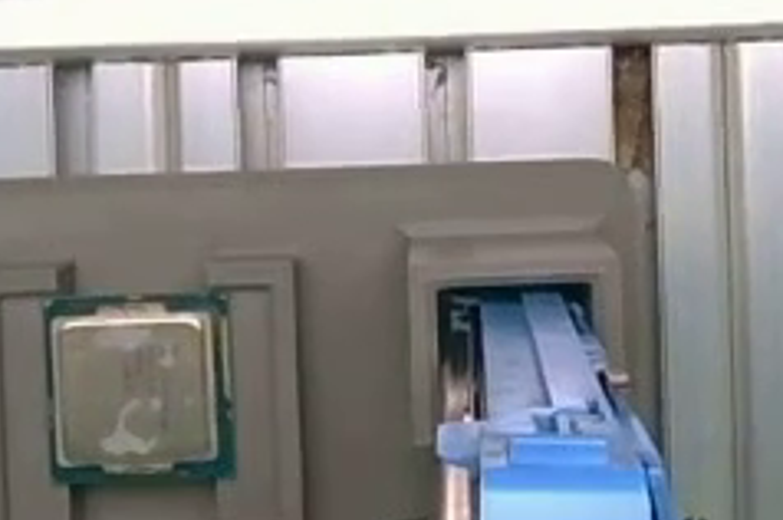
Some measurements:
Q1. 22 mm wide hole, the processor chip pass or not
Reply YES or NO.
A1. NO

Q2. Depth of the processor chip from the viewer in millimeters? Leave out the unit.
A2. 258

